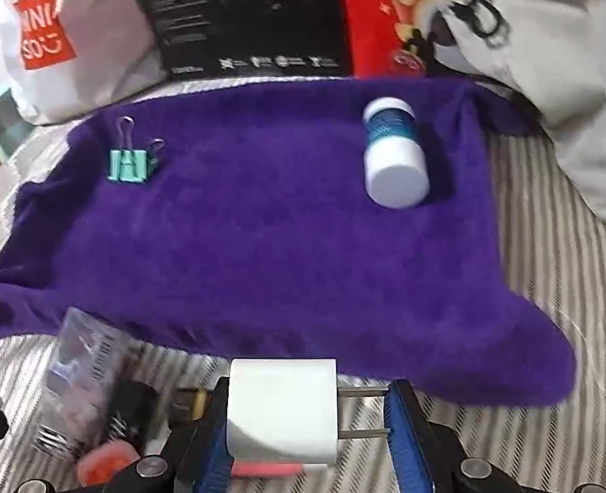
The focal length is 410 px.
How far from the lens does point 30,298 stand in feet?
0.709

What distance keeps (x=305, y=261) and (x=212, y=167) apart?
0.122 metres

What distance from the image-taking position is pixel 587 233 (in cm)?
21.4

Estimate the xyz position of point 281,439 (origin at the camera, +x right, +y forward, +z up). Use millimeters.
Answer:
(-6, 91, -46)

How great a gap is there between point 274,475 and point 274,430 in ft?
0.282

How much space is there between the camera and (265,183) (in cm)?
28.0

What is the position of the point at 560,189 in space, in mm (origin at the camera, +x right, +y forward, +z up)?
(175, 239, 43)

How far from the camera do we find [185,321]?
184 mm

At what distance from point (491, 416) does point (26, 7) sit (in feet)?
1.716

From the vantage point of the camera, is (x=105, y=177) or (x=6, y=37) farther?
(x=6, y=37)

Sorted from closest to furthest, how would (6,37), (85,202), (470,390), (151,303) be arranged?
1. (470,390)
2. (151,303)
3. (85,202)
4. (6,37)

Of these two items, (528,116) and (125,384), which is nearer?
(125,384)

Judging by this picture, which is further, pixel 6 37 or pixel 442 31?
pixel 6 37

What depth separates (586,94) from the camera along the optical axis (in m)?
0.184

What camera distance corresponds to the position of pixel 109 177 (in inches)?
12.91

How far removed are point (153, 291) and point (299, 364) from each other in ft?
0.537

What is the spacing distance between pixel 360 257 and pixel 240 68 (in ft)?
0.901

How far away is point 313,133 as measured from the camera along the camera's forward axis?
307mm

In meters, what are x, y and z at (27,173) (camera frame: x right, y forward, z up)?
(-0.320, 0.395, 0.093)

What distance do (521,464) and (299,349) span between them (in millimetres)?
116

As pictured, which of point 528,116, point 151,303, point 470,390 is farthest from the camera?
point 528,116

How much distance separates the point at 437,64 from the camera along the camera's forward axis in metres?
0.303

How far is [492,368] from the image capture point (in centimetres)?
15.2
